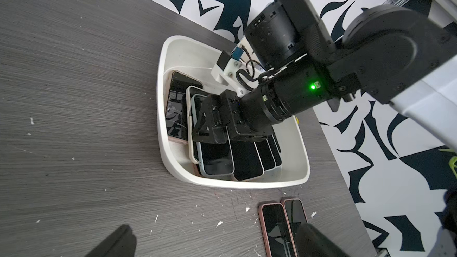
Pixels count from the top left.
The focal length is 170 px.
Prompt: How far must I push the gripper forward so the fingertips line up with the off-white plastic storage box seen at column 189, row 57?
1) 34.9 cm 2) 54.0 cm 3) 22.6 cm
Response: 1)

Prompt: Hey, is the hand aimed at the off-white plastic storage box seen at column 189, row 57 to within about 3 cm?
1) No 2) Yes
Response: 1)

Prompt: Teleop check — nudging the hand 10 cm forward, would it still be short of the pink-cased phone seen at column 260, row 207?
1) Yes 2) No
Response: 1)

Prompt: Which direction, left or right, aligns the end effector with the pink-cased phone seen at column 260, row 207?
1) right 2) left
Response: 1)

